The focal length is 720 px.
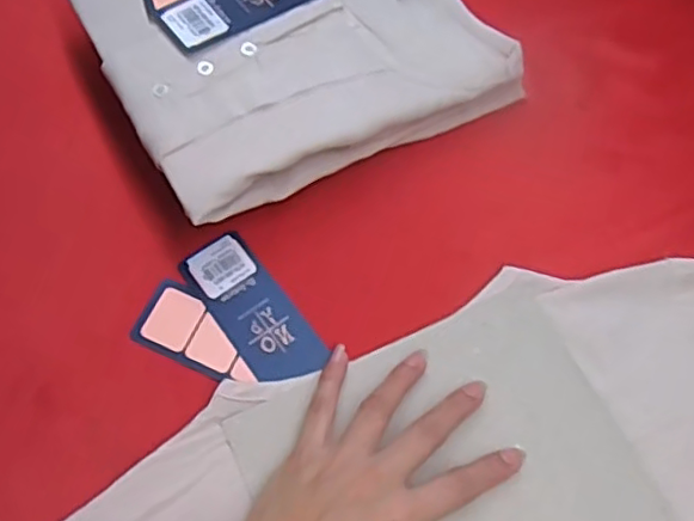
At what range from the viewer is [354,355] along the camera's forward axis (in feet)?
1.42

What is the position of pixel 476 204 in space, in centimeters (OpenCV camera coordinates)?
(8.6, -3.8, 48.5)

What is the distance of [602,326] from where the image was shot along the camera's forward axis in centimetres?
45.1

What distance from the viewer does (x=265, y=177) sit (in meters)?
0.43

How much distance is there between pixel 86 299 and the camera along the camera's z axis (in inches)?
17.39

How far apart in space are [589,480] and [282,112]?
0.917 feet

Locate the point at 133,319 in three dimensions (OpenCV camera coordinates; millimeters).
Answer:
(-132, 36, 437)

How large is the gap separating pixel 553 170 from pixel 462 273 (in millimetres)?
106

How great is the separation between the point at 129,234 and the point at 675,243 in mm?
361

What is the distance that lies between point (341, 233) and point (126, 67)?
0.564 ft

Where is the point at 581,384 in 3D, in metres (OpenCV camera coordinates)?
(0.139, 0.073, 0.440)

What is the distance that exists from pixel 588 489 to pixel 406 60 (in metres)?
0.29

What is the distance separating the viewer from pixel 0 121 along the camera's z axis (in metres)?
0.48

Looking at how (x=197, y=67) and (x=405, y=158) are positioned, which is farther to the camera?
(x=405, y=158)

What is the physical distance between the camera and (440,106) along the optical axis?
0.47m

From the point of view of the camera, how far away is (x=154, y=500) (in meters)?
0.39

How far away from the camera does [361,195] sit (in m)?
0.47

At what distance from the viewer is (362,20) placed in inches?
19.14

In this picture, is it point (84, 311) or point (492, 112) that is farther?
point (492, 112)

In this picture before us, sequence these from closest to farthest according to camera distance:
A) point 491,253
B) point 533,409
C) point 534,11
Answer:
point 533,409
point 491,253
point 534,11

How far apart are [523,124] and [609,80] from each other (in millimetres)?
81

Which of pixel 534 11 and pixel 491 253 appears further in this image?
pixel 534 11

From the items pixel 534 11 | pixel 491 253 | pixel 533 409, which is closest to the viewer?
pixel 533 409
